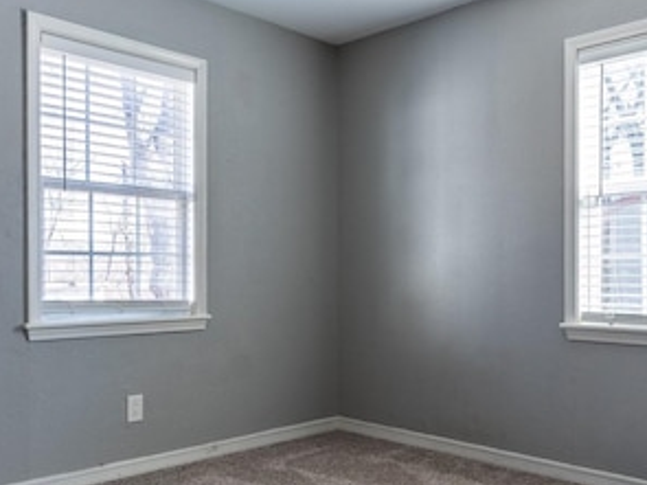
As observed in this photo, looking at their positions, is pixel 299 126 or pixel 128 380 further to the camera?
pixel 299 126

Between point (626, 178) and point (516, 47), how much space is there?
93 centimetres

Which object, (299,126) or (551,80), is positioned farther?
(299,126)

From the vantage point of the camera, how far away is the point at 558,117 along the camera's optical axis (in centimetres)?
330

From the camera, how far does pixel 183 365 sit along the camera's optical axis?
3.61m

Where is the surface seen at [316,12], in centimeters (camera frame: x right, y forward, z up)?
(-3, 392, 130)

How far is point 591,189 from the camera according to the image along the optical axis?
317 cm

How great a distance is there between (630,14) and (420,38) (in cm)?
126

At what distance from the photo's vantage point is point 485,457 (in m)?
3.50

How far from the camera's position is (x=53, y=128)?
322 cm

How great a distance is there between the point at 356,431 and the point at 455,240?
1409mm

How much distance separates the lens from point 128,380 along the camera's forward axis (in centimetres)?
339

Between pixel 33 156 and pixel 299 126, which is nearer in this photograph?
pixel 33 156

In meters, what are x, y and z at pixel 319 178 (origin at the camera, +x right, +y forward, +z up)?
(-0.02, 4.34, 0.40)

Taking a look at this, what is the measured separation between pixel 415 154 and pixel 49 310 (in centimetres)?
215

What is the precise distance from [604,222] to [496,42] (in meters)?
1.15

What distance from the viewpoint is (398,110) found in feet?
13.4

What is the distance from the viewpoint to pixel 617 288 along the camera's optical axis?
3060 mm

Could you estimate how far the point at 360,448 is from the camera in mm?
3817

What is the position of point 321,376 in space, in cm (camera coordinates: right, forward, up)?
(-1, 429, -87)

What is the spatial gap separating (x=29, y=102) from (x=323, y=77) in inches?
73.9
